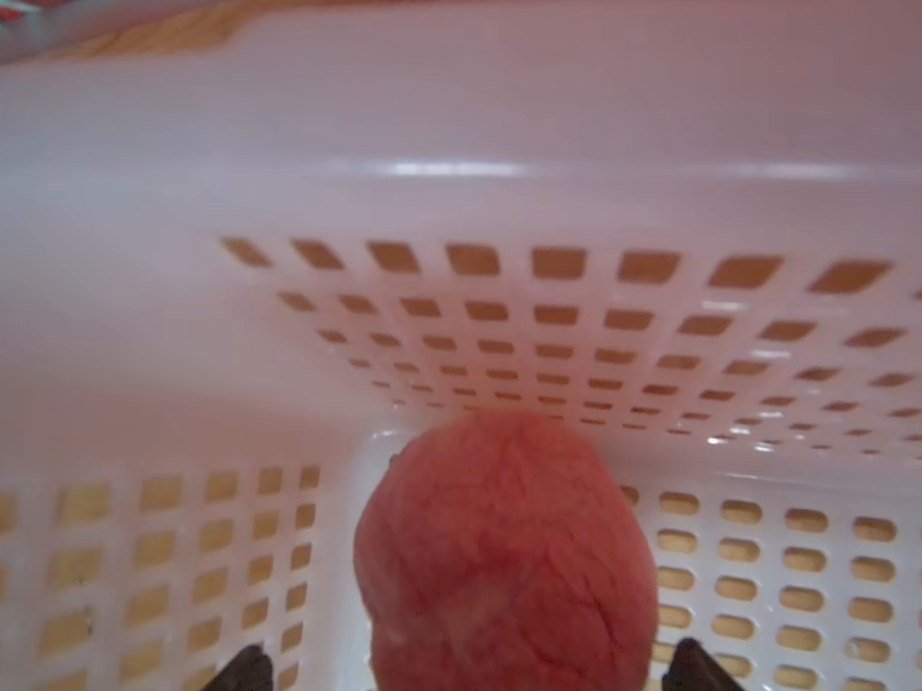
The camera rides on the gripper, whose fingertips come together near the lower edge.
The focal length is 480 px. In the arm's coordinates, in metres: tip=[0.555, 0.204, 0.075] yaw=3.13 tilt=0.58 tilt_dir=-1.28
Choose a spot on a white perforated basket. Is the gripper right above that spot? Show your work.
White perforated basket: pixel (234, 229)
Going straight down, the gripper lands at: (474, 671)
Offset right in the picture ≈ -0.021 m
Offset up in the picture ≈ 0.066 m
Picture right, in the arm's axes = (cos(yaw), sin(yaw)) = (cos(3.13), sin(3.13)) = (-1.000, 0.012)
Picture up, in the arm's axes = (-sin(yaw), cos(yaw)) = (-0.012, -1.000)
Move = offset right * picture right + offset up * picture up = -0.021 * (-1.000, 0.012) + 0.066 * (-0.012, -1.000) = (0.020, -0.066) m
Target = tip + move = (0.555, 0.204) + (0.020, -0.066) = (0.575, 0.138) m
Distance to move = sqrt(0.020^2 + (-0.066)^2) = 0.069 m
Lined up (within 0.02 m)? 0.069 >= 0.02, so no
